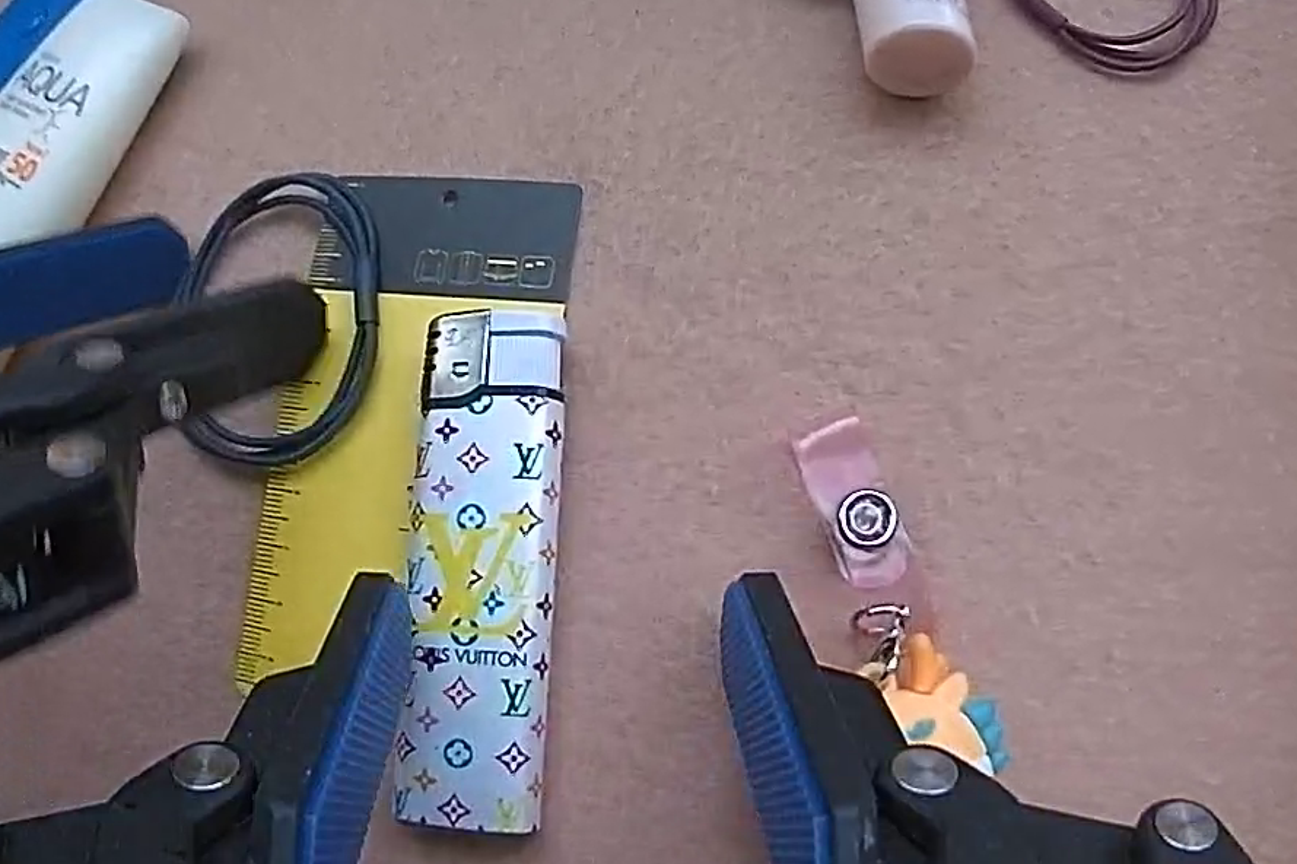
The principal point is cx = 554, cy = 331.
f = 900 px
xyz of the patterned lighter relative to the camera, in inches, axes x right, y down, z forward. (-0.5, 2.2, 4.9)
